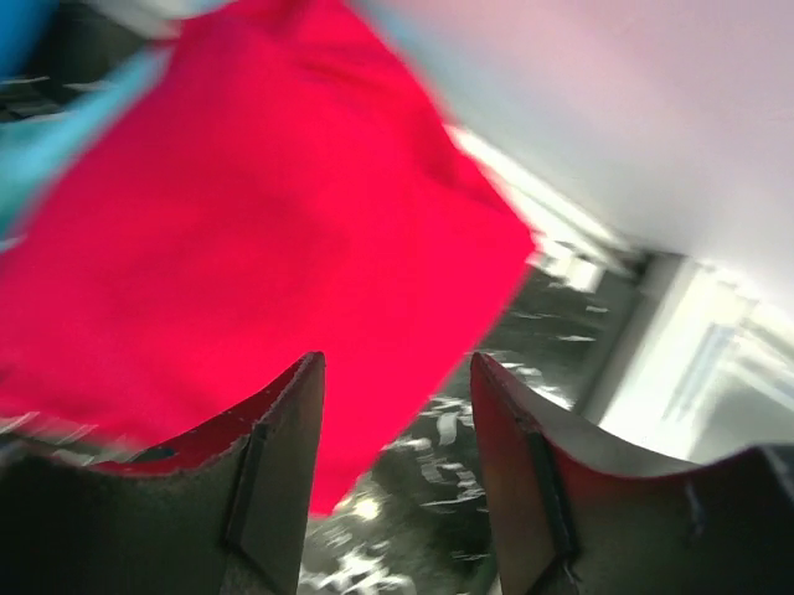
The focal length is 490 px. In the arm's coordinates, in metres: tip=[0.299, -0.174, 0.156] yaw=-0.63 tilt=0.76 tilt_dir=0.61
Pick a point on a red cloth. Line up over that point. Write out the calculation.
Red cloth: pixel (282, 205)
Where the gripper would land: (335, 307)
Gap right in the picture ≈ -0.025 m
Gap up in the picture ≈ 0.053 m
Picture right, in the arm's axes = (cos(yaw), sin(yaw)) = (cos(-0.63), sin(-0.63)) = (0.808, -0.589)
Picture up, in the arm's axes = (-sin(yaw), cos(yaw)) = (0.589, 0.808)
Move = gap right * picture right + gap up * picture up = -0.025 * (0.808, -0.589) + 0.053 * (0.589, 0.808) = (0.011, 0.058) m
Target = tip + move = (0.299, -0.174) + (0.011, 0.058) = (0.310, -0.116) m
Distance to move = sqrt(0.011^2 + 0.058^2) = 0.059 m
Already lined up (within 0.02 m)? 0.059 >= 0.02, so no
